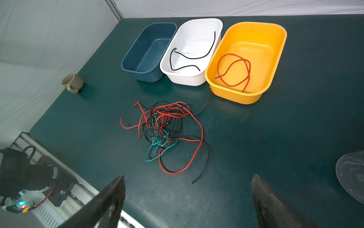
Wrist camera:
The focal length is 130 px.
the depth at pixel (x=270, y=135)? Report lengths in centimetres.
Approximately 30.4 cm.

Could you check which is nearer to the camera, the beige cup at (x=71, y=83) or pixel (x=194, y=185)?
Pixel (x=194, y=185).

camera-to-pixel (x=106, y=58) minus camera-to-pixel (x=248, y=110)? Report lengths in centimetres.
Approximately 29.1 cm.

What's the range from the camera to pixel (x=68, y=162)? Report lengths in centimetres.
Approximately 41.9 cm.

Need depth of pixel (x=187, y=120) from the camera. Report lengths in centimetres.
Approximately 37.7 cm.

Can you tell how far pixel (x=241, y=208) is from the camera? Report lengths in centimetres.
Approximately 26.0 cm.

